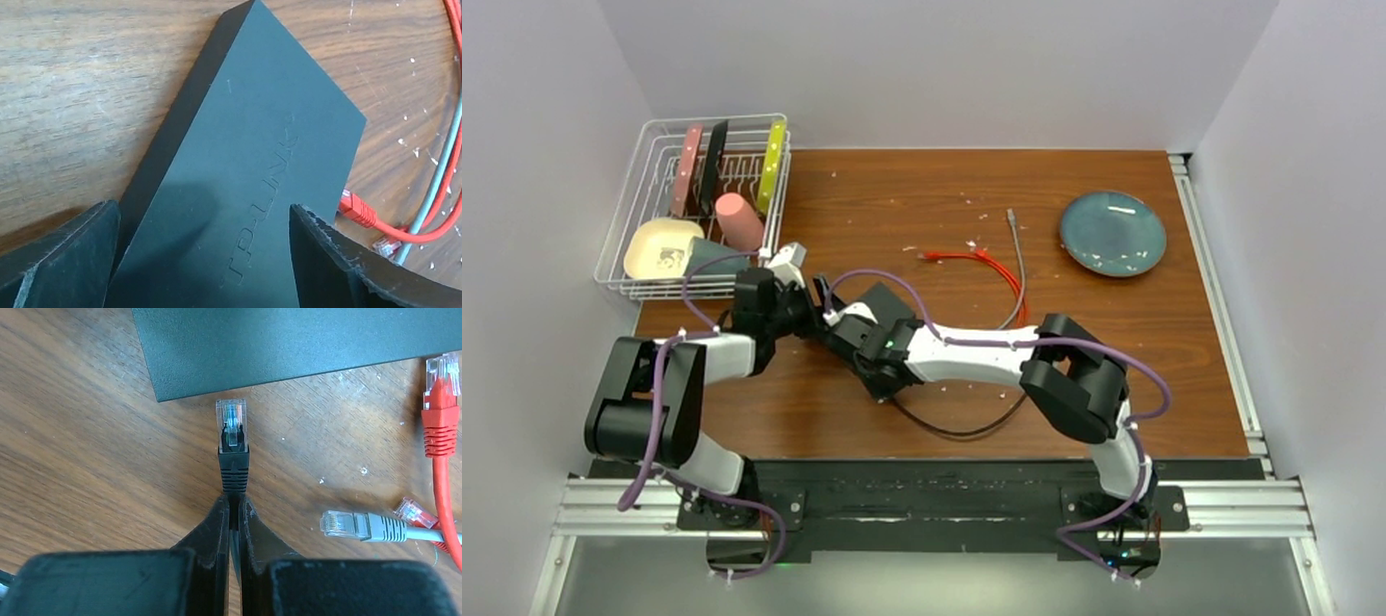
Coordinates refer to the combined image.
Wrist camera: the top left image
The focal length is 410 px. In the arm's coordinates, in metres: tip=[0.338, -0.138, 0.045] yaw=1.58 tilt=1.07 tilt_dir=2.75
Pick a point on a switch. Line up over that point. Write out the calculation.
Switch: at (271, 99)
Where the gripper would land: (192, 210)
Error right in the picture ≈ 0.041 m
Error up in the picture ≈ 0.049 m
Picture right, in the arm's axes = (cos(yaw), sin(yaw)) = (cos(1.58), sin(1.58)) = (-0.009, 1.000)
Picture up, in the arm's axes = (-sin(yaw), cos(yaw)) = (-1.000, -0.009)
Move = error right × picture right + error up × picture up = 0.041 × (-0.009, 1.000) + 0.049 × (-1.000, -0.009) = (-0.049, 0.041) m
Goal = tip + move = (0.338, -0.138) + (-0.049, 0.041) = (0.289, -0.097) m
Distance to move = √((-0.049)² + 0.041²) = 0.064 m
Lined up before the move (within 0.02 m)? 0.064 ≥ 0.02, so no
